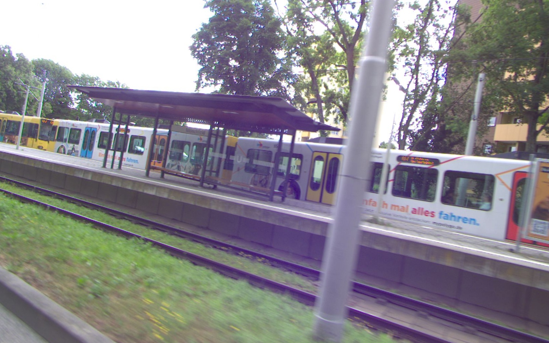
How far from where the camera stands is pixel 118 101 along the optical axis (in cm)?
1493

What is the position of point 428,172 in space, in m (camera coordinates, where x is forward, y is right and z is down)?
(13.84, 6.39, 0.02)

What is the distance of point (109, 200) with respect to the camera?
13678 mm

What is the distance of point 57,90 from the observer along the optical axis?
81.1 m

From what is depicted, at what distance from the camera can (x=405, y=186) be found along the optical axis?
13555 mm

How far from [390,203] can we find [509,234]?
12.2 ft

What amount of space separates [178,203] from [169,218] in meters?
0.60

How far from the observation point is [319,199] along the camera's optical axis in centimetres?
1403

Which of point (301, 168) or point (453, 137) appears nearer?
point (301, 168)

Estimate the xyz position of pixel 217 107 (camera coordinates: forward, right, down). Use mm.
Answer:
(11660, -1939, -2113)

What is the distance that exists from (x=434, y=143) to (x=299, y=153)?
49.4ft

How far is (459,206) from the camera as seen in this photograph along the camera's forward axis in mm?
13147

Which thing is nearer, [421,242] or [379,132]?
[379,132]

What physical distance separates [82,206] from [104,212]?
0.81 meters

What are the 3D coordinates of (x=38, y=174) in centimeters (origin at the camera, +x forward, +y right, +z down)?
(1649, -1102, 14)

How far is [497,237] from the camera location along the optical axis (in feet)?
33.5

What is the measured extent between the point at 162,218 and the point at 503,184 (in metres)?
11.1

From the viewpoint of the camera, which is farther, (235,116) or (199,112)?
(199,112)

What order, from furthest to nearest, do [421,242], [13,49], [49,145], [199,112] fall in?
[13,49], [49,145], [199,112], [421,242]

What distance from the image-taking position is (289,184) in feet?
49.1

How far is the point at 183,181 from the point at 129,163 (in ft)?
24.6

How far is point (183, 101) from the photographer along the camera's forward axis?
12617 mm

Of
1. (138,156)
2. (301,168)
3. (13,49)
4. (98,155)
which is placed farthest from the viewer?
(13,49)
